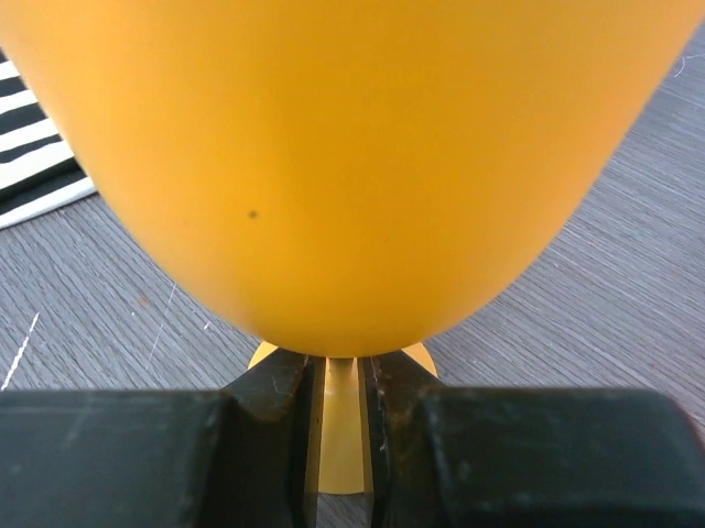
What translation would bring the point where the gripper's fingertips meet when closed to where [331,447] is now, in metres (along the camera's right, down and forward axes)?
(-0.003, 0.045, 0.003)

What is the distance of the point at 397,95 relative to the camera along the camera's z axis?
4.4cm

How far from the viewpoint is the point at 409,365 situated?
93mm

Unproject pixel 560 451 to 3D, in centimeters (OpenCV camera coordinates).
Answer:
(1.5, 1.3, 3.1)

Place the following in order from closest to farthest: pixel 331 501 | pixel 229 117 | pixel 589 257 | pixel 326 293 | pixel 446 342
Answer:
pixel 229 117 → pixel 326 293 → pixel 331 501 → pixel 446 342 → pixel 589 257

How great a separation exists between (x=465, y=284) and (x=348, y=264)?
0.067 ft

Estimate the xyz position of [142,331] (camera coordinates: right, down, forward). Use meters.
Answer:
(-0.085, 0.026, 0.180)

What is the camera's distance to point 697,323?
18.8 cm

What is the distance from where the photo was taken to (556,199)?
61 millimetres

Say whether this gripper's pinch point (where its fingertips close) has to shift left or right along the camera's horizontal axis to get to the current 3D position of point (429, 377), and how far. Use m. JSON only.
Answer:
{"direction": "right", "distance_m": 0.019}

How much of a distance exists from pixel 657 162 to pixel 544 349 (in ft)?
0.494

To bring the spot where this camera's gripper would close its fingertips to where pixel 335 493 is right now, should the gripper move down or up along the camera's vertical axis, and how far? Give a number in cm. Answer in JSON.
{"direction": "down", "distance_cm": 5.9}

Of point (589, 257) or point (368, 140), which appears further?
point (589, 257)

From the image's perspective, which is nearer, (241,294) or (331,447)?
(241,294)

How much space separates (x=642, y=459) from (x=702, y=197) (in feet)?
0.880

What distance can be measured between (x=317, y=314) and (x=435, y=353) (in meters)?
0.116

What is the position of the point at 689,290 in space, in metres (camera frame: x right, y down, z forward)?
(0.158, 0.010, 0.197)

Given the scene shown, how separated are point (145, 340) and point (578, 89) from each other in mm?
177

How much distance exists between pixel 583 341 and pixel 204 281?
0.553ft

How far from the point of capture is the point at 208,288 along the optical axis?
0.073 metres

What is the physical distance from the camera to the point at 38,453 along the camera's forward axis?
0.102 feet

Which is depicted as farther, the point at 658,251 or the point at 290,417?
the point at 658,251

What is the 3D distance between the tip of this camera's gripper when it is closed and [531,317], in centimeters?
9.1

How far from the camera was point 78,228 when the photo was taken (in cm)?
20.9

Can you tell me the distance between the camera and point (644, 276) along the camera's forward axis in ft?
0.660

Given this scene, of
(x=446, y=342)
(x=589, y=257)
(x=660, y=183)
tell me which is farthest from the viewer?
(x=660, y=183)

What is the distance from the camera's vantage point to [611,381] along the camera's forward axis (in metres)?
0.173
